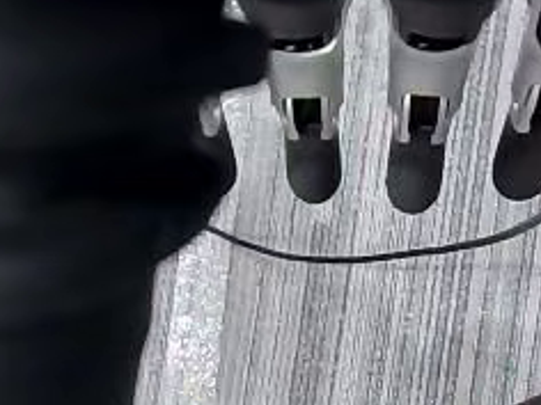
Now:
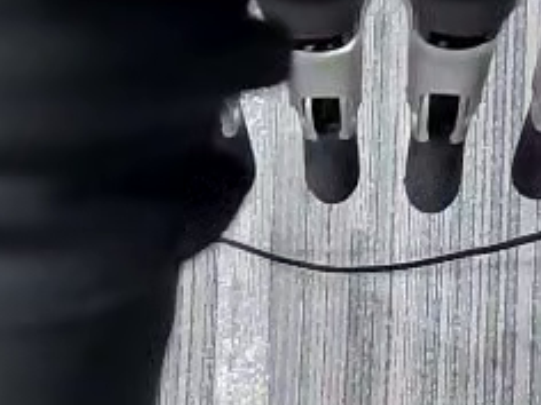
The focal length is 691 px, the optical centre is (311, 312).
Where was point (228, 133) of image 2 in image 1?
on the gripper
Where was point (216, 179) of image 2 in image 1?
on the gripper
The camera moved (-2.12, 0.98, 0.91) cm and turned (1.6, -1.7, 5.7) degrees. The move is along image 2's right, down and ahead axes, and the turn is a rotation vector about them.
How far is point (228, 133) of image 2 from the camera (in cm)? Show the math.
In image 1: it moves with the camera, so can't triangulate
Depth ≈ 7.0 cm
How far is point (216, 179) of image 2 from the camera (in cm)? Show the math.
In image 1: it moves with the camera, so can't triangulate
Depth ≈ 6.7 cm
